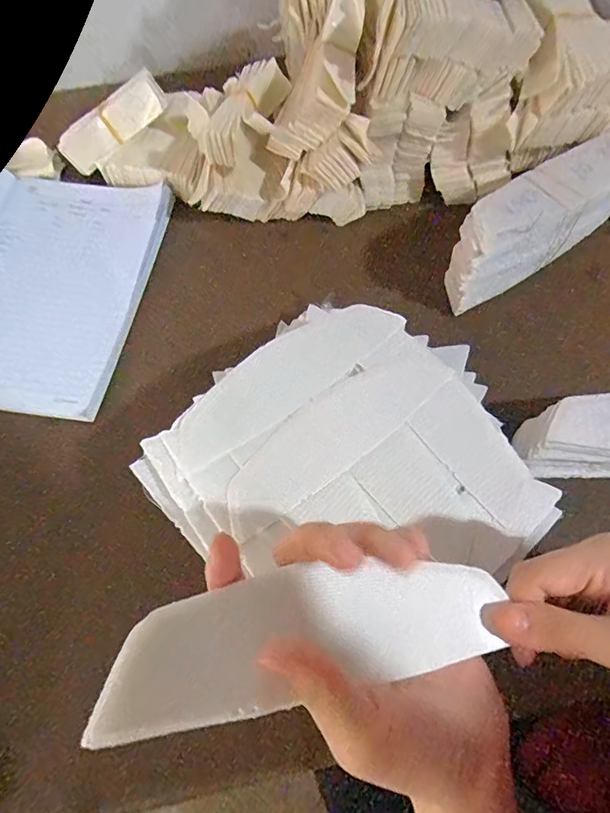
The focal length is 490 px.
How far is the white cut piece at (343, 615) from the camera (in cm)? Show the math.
Edges: (97, 698), (506, 594)
Actual span ≈ 16.8 cm
Span in the image = √((506 - 97)² + (698 - 594)²) = 422 px
Distance from the camera = focal length · actual span / span in the image = 490 · 16.8 / 422 = 19.5 cm
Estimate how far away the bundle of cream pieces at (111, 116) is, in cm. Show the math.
Edges: (67, 161), (157, 84)
Actual span ≈ 11.6 cm
Span in the image = √((157 - 67)² + (161 - 84)²) = 118 px
Distance from the camera = focal length · actual span / span in the image = 490 · 11.6 / 118 = 48.2 cm
